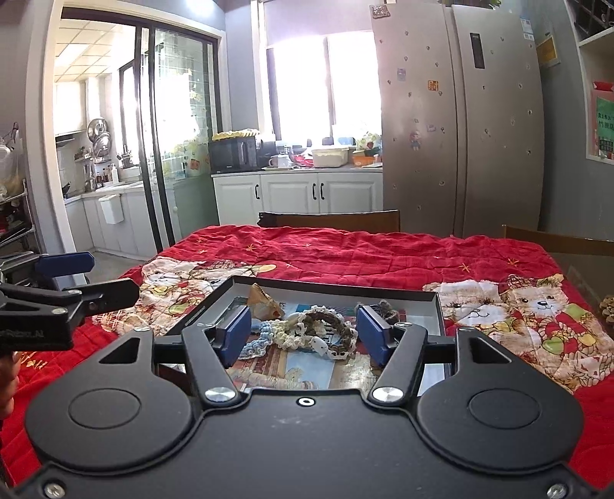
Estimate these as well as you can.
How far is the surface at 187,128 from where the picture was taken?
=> Maybe 2086 mm.
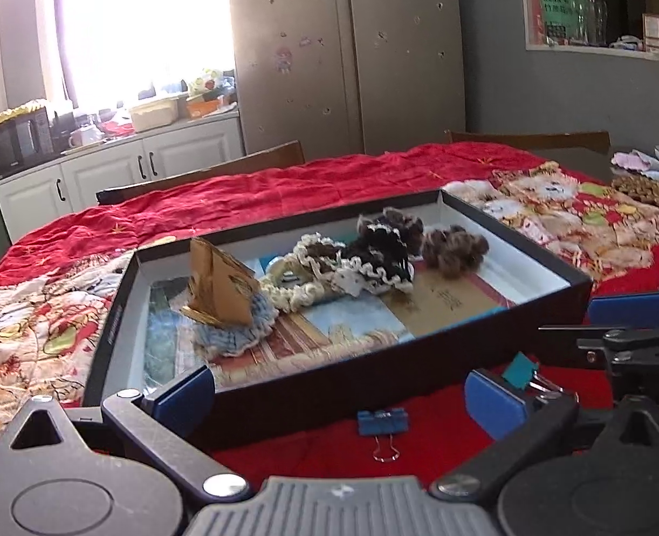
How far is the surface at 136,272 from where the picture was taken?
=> Maybe 340 mm.
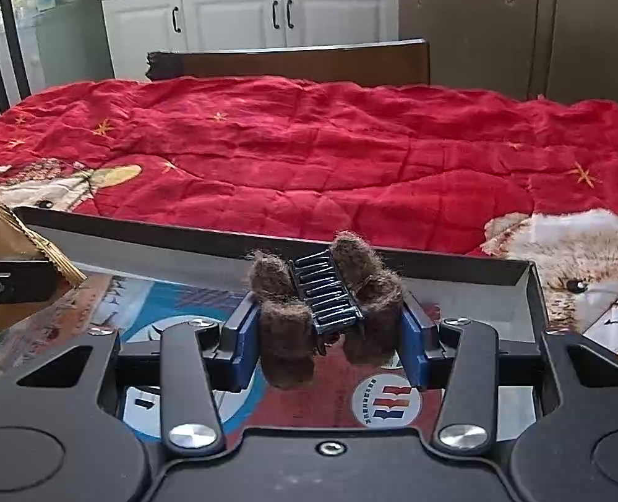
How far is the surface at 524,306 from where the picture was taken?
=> Maybe 202 mm.
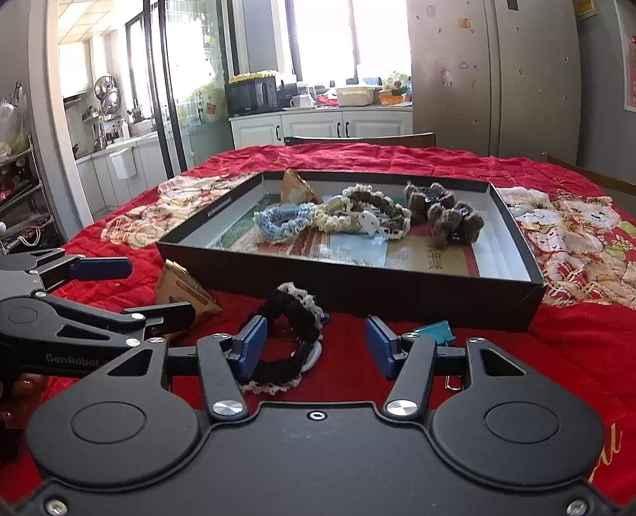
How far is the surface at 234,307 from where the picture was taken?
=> Maybe 228 mm.
